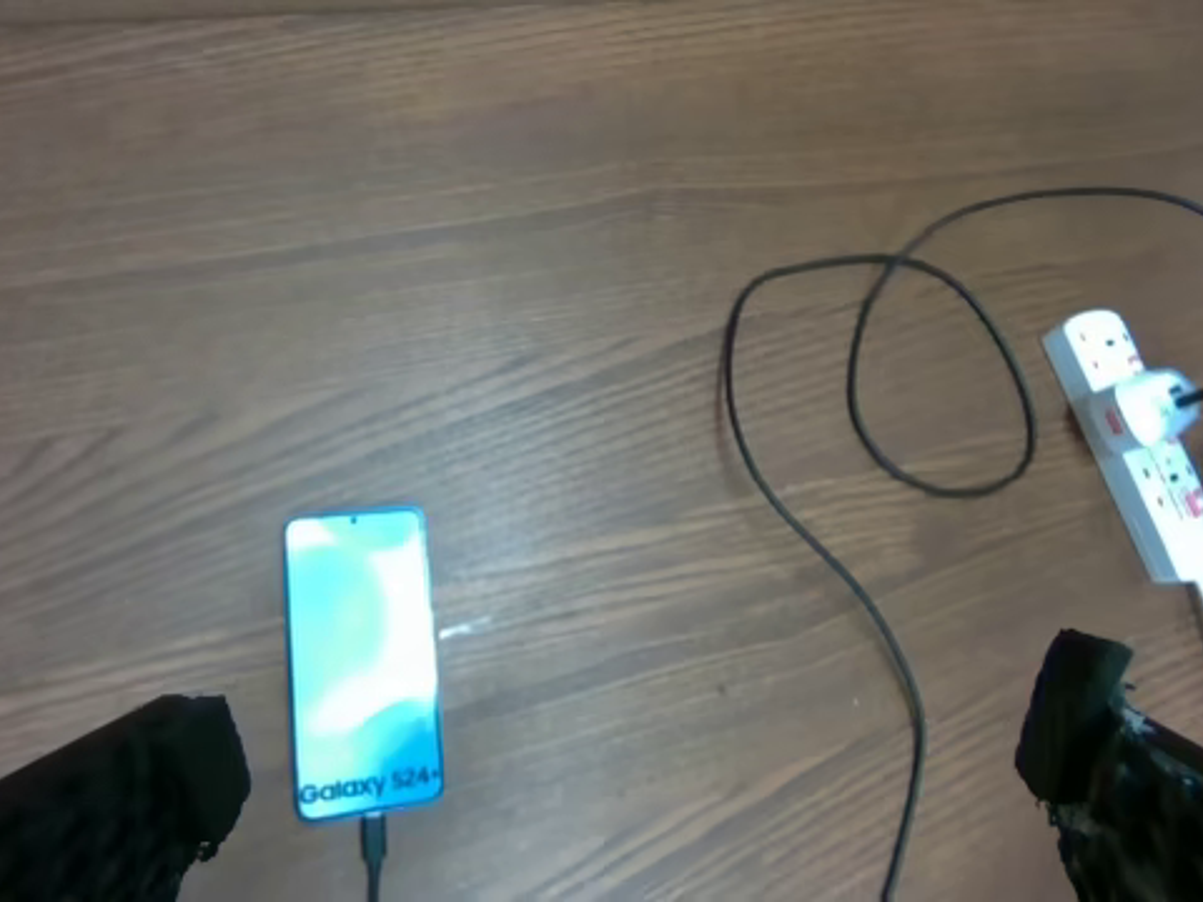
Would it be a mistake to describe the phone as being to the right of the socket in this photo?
yes
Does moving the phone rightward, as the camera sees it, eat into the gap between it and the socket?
yes
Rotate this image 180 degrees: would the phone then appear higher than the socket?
yes
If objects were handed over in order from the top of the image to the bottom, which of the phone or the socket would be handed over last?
the phone
